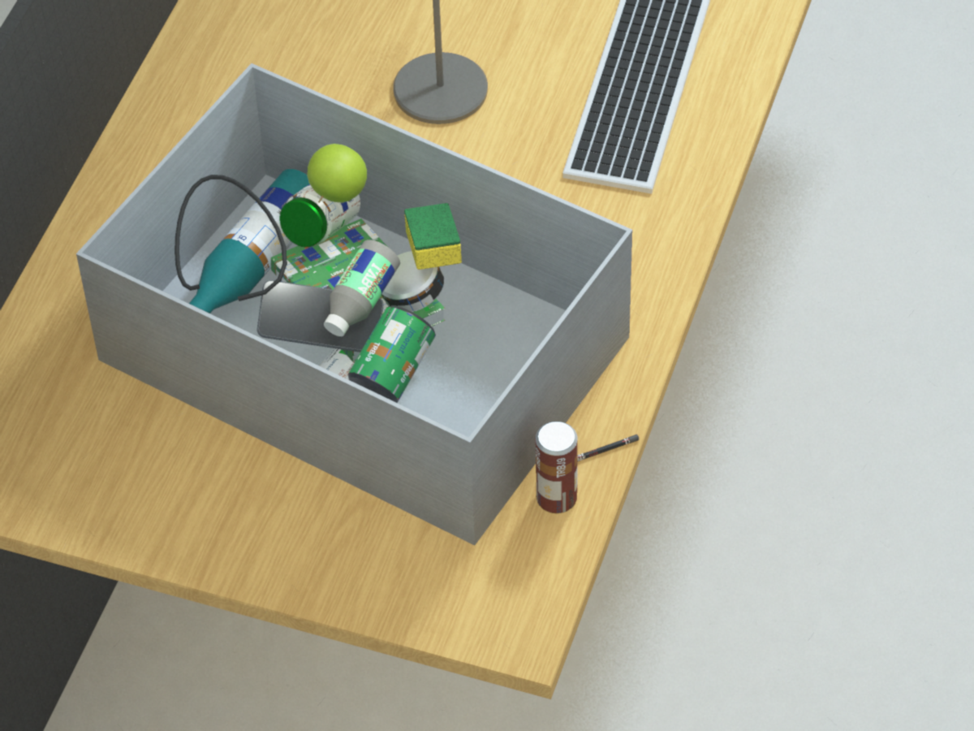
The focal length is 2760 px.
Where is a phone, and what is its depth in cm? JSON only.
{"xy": [308, 317], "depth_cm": 360.3}
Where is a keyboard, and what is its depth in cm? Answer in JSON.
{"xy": [636, 93], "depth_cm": 401.5}
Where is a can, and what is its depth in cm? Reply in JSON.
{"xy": [556, 467], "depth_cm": 348.9}
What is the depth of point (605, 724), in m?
4.364
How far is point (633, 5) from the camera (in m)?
4.132
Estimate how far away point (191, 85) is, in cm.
406.9
